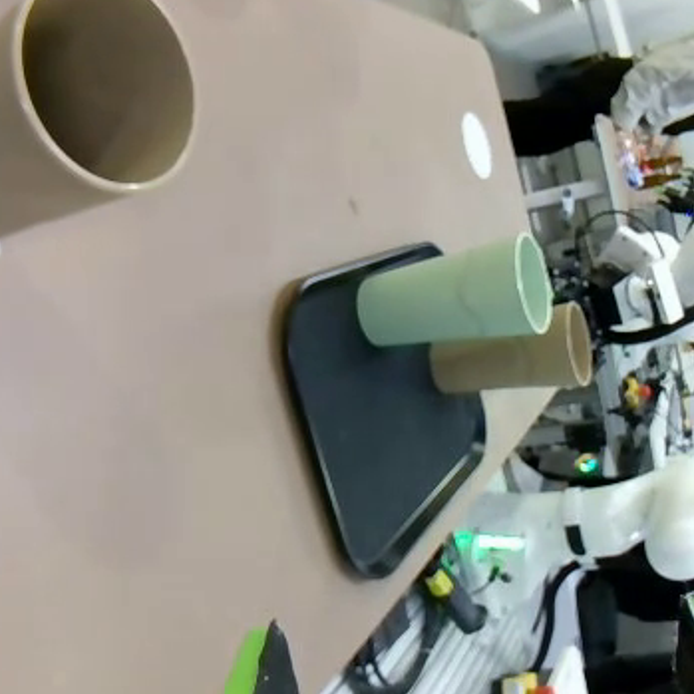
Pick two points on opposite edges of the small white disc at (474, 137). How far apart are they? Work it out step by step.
Real size ~ 10.3 cm
Edge pixels: (466, 112), (488, 178)
Size in the image = sqrt((488 - 466)**2 + (178 - 112)**2) = 70 px
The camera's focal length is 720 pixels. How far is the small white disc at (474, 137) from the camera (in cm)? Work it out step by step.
Distance = focal length * real size / size in the image = 720 * 10.3 / 70 = 105.9 cm
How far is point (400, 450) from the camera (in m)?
0.69
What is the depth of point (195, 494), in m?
0.44
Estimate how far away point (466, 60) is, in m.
1.03
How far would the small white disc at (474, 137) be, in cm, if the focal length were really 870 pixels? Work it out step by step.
Distance = focal length * real size / size in the image = 870 * 10.3 / 70 = 128.0 cm
